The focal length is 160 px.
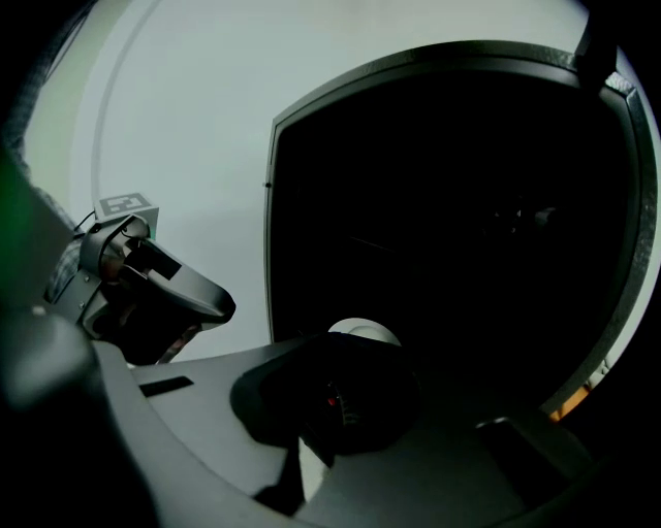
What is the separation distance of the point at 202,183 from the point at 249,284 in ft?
1.195

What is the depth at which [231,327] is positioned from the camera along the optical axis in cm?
54.0

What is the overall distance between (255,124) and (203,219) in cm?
31.1

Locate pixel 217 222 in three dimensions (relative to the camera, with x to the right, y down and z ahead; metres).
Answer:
(-0.330, -0.111, 0.389)

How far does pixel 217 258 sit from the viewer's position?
0.425m

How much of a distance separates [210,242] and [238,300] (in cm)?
24.0

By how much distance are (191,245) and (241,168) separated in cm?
26.5

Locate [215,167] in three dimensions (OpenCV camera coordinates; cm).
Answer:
(-31.2, -25.0, 32.7)

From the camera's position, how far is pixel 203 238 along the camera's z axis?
37.8cm

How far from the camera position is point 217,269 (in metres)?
0.436

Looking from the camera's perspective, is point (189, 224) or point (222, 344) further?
point (222, 344)

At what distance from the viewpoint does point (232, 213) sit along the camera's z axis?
1.346ft

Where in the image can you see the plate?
(365, 331)

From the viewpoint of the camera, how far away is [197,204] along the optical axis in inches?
13.19

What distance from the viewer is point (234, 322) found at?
1.779 ft

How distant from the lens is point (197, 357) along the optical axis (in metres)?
0.466

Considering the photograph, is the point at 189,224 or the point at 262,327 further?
the point at 262,327
